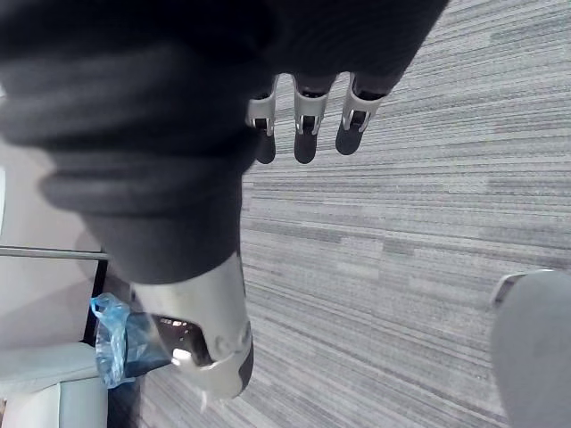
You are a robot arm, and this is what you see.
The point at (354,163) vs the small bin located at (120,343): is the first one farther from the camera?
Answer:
no
